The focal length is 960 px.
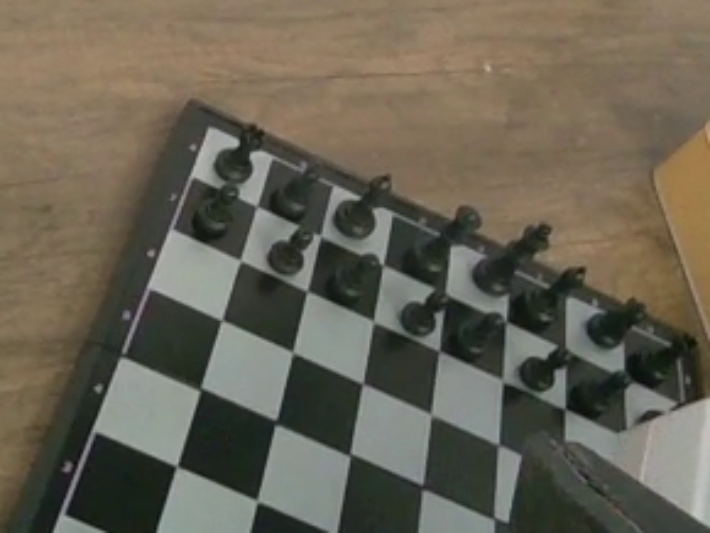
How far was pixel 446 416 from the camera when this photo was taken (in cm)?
41.3

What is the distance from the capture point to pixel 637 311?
461 mm

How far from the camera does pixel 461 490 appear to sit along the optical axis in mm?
397

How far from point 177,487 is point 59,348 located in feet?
0.235

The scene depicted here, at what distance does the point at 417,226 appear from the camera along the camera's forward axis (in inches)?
18.32

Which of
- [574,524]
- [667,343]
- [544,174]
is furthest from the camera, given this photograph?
[544,174]

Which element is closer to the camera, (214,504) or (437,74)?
(214,504)

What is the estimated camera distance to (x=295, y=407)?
1.246 ft

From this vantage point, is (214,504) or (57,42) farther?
(57,42)

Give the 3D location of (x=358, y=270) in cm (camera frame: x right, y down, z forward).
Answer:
(0.1, 0.1, 42.0)

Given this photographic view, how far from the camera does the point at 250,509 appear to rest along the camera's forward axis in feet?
1.144

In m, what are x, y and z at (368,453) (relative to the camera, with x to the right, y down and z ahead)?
(0.004, 0.071, 0.385)

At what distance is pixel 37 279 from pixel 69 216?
35 mm

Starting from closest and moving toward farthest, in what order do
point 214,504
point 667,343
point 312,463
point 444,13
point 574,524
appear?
1. point 574,524
2. point 214,504
3. point 312,463
4. point 667,343
5. point 444,13

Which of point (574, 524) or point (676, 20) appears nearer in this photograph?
point (574, 524)

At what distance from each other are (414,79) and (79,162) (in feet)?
0.718

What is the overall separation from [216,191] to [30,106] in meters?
0.094

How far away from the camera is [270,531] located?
13.73 inches

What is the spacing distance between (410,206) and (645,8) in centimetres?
35.2

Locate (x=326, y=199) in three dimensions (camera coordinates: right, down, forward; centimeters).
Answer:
(-1.4, -3.1, 44.8)

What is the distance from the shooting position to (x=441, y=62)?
22.60 inches

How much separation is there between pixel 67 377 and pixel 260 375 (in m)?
0.075

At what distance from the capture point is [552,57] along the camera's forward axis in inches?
24.84
